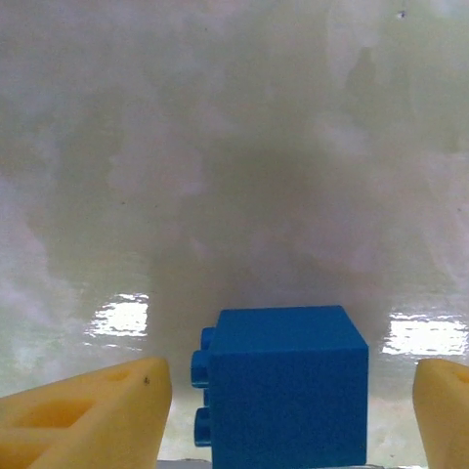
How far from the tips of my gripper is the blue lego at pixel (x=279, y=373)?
7 mm.
